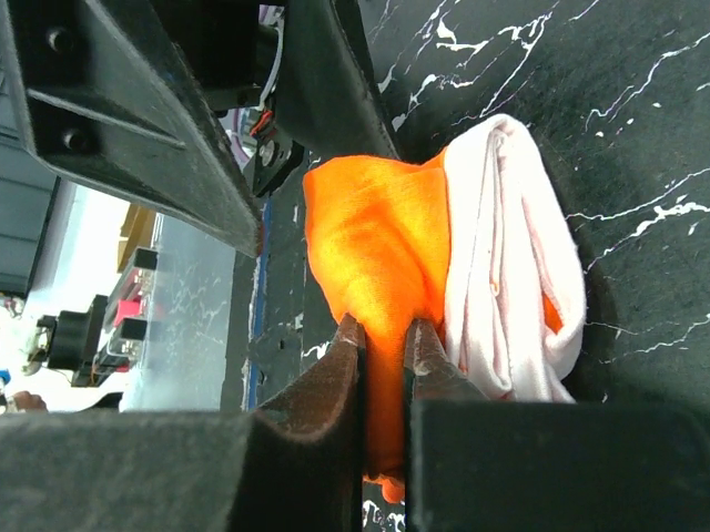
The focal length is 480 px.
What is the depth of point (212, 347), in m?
0.394
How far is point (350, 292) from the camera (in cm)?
13.6
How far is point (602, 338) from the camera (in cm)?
12.6
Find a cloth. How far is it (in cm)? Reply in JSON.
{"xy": [443, 246], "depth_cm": 14.4}
